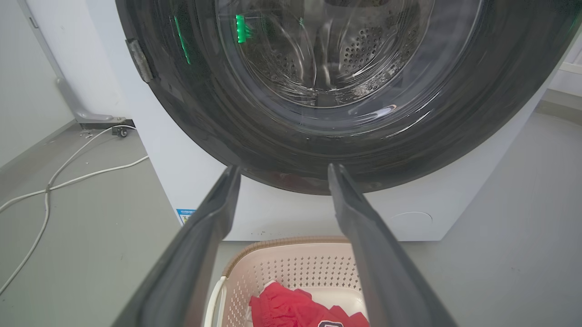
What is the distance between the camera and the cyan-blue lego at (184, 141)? Can't see any cyan-blue lego.
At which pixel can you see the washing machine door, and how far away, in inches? (254, 136), 12.4 inches
